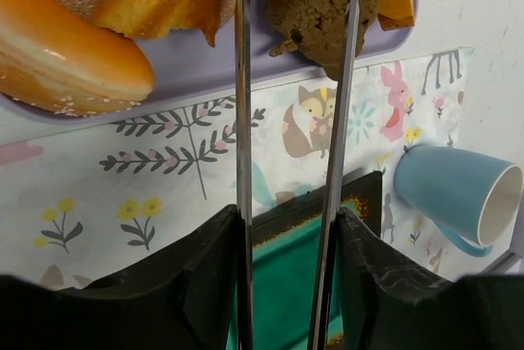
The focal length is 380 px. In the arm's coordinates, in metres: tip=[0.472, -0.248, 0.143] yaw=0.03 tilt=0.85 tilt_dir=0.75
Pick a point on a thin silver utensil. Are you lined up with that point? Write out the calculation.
Thin silver utensil: at (322, 289)
Spot straight below the gripper: (287, 214)
Error right in the picture ≈ -0.006 m, ignoring height (the point only appears right of the landing spot because of the viewpoint)
Error up in the picture ≈ -0.017 m
Picture right, in the arm's axes = (cos(yaw), sin(yaw)) = (cos(0.03), sin(0.03)) = (1.000, 0.030)
Picture up, in the arm's axes = (-sin(yaw), cos(yaw)) = (-0.030, 1.000)
Move = error right * picture right + error up * picture up = -0.006 * (1.000, 0.030) + (-0.017) * (-0.030, 1.000) = (-0.005, -0.017) m
Target = tip + move = (0.472, -0.248) + (-0.005, -0.017) = (0.467, -0.265) m
Distance to move = sqrt((-0.005)^2 + (-0.017)^2) = 0.018 m
Lined up (within 0.02 m)? 0.018 < 0.02, so yes
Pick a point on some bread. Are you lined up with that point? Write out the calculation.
Bread: at (65, 66)
Spot straight below the gripper: (287, 214)
Error right in the picture ≈ -0.055 m
Error up in the picture ≈ 0.056 m
Picture right, in the arm's axes = (cos(yaw), sin(yaw)) = (cos(0.03), sin(0.03)) = (1.000, 0.030)
Picture up, in the arm's axes = (-sin(yaw), cos(yaw)) = (-0.030, 1.000)
Move = error right * picture right + error up * picture up = -0.055 * (1.000, 0.030) + 0.056 * (-0.030, 1.000) = (-0.057, 0.054) m
Target = tip + move = (0.472, -0.248) + (-0.057, 0.054) = (0.415, -0.194) m
Distance to move = sqrt((-0.057)^2 + 0.054^2) = 0.079 m
Lined up (within 0.02 m)? 0.079 >= 0.02, so no
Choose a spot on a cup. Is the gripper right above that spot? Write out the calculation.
Cup: at (468, 191)
Spot straight below the gripper: (287, 214)
Error right in the picture ≈ 0.230 m
Error up in the picture ≈ -0.070 m, ignoring height (the point only appears above the landing spot because of the viewpoint)
Picture right, in the arm's axes = (cos(yaw), sin(yaw)) = (cos(0.03), sin(0.03)) = (1.000, 0.030)
Picture up, in the arm's axes = (-sin(yaw), cos(yaw)) = (-0.030, 1.000)
Move = error right * picture right + error up * picture up = 0.230 * (1.000, 0.030) + (-0.070) * (-0.030, 1.000) = (0.232, -0.063) m
Target = tip + move = (0.472, -0.248) + (0.232, -0.063) = (0.704, -0.311) m
Distance to move = sqrt(0.232^2 + (-0.063)^2) = 0.240 m
Lined up (within 0.02 m)? 0.240 >= 0.02, so no
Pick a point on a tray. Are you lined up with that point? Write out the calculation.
Tray: at (191, 69)
Spot straight below the gripper: (287, 214)
Error right in the picture ≈ 0.018 m, ignoring height (the point only appears left of the landing spot because of the viewpoint)
Error up in the picture ≈ 0.044 m
Picture right, in the arm's axes = (cos(yaw), sin(yaw)) = (cos(0.03), sin(0.03)) = (1.000, 0.030)
Picture up, in the arm's axes = (-sin(yaw), cos(yaw)) = (-0.030, 1.000)
Move = error right * picture right + error up * picture up = 0.018 * (1.000, 0.030) + 0.044 * (-0.030, 1.000) = (0.017, 0.045) m
Target = tip + move = (0.472, -0.248) + (0.017, 0.045) = (0.489, -0.203) m
Distance to move = sqrt(0.017^2 + 0.045^2) = 0.048 m
Lined up (within 0.02 m)? 0.048 >= 0.02, so no
